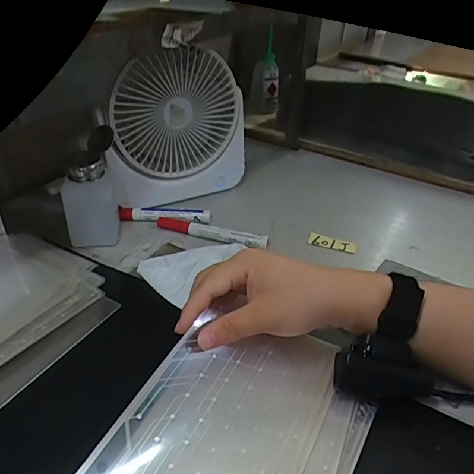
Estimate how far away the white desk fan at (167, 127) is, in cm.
53.6
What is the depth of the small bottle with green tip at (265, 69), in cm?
84.9
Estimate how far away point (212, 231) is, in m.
0.507
